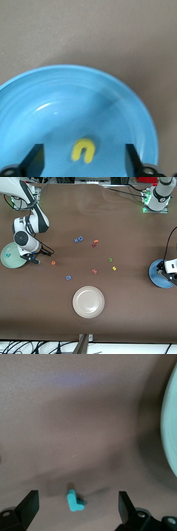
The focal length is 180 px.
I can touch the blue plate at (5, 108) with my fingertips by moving 83mm left, 33mm up and 25mm forward.
